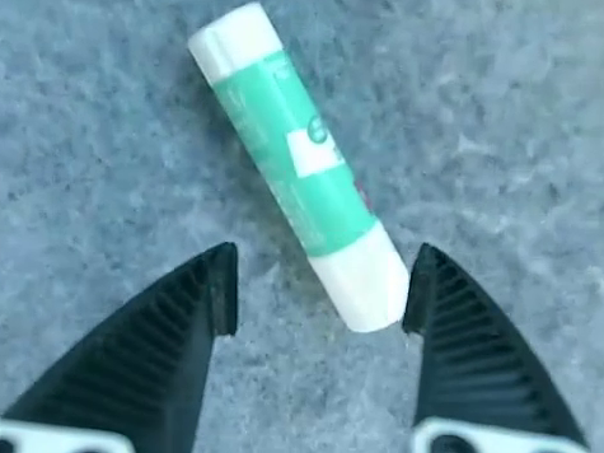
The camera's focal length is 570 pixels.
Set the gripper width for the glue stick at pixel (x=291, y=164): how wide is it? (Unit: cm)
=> Roughly 1.8 centimeters.
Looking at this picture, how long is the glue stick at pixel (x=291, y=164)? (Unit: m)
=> Estimated 0.077 meters.
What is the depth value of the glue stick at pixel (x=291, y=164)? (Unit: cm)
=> It's 12.4 centimeters away.
